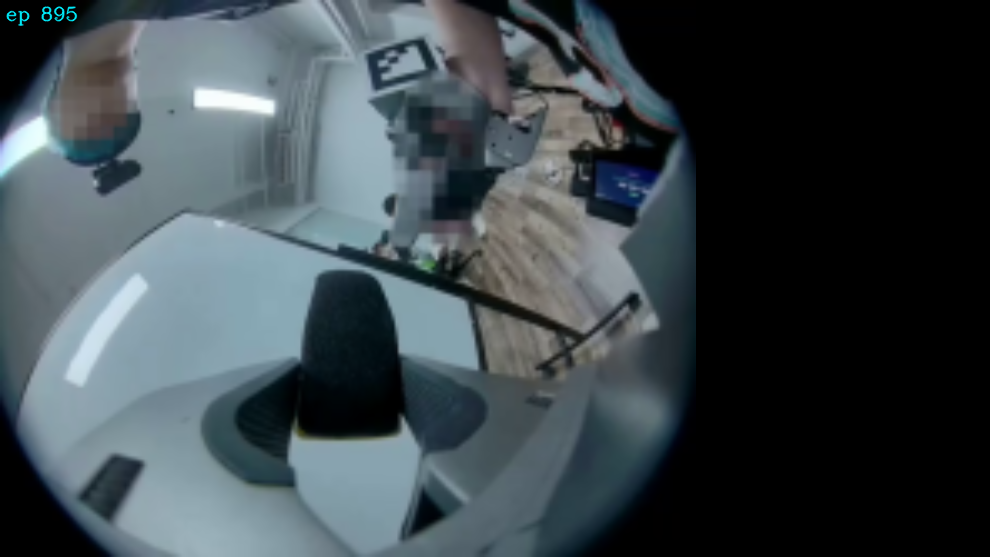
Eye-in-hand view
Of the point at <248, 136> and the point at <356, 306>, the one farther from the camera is the point at <248, 136>.
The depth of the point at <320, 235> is 243.0 centimeters.
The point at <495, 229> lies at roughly 117.1 centimeters from the camera.
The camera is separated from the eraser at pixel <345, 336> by 9.5 centimeters.
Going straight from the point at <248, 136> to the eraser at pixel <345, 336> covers 330.4 centimeters.
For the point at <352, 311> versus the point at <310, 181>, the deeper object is the point at <310, 181>.
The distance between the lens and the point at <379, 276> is 32.7 centimeters.
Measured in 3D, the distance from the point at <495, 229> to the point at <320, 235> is 217.6 centimeters.
